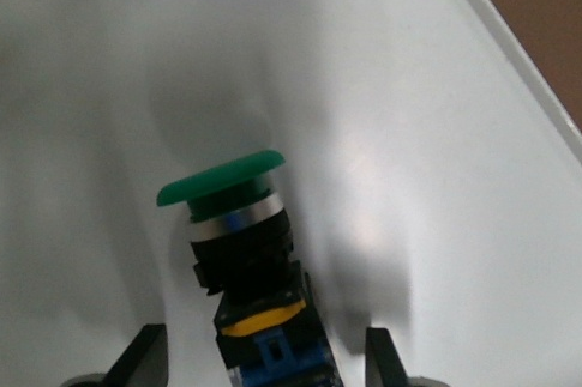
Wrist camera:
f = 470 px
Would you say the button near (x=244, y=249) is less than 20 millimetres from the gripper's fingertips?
no
